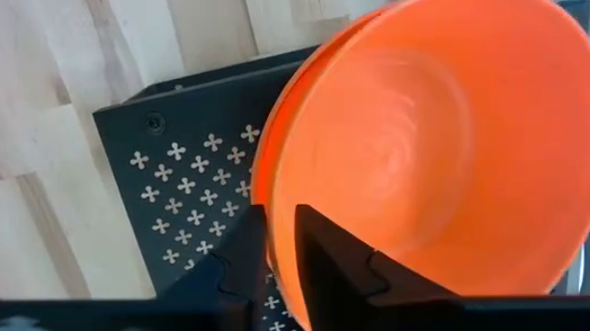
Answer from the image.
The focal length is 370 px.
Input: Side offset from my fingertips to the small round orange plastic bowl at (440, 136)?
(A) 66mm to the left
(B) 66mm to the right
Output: (B) 66mm to the right
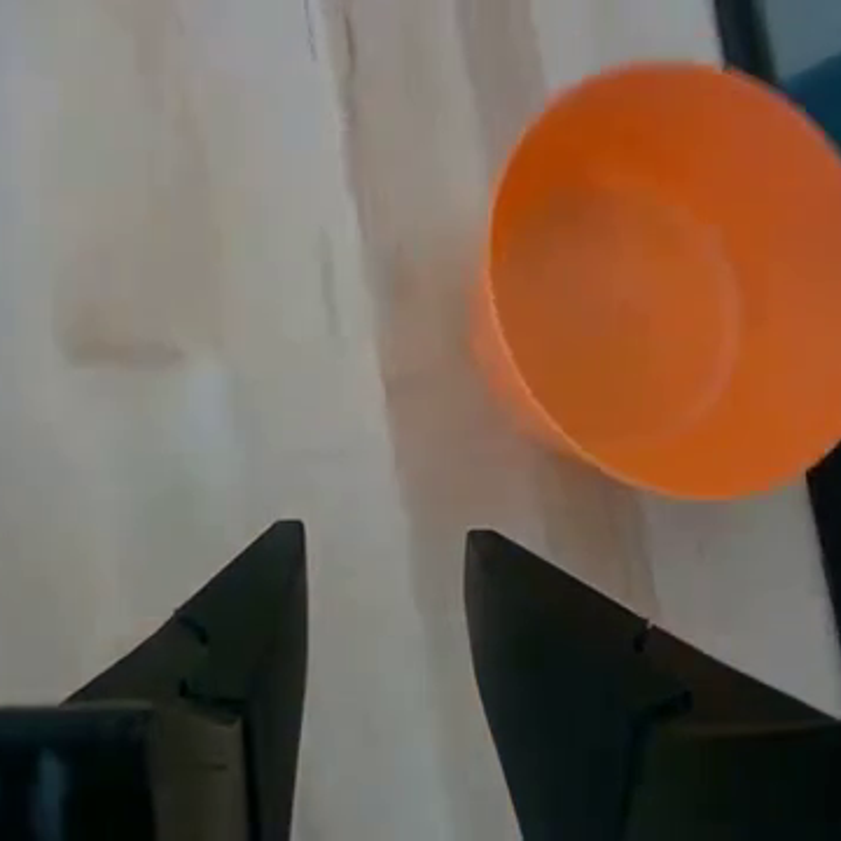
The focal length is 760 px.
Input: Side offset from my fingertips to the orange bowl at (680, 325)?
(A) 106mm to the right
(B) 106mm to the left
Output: (A) 106mm to the right
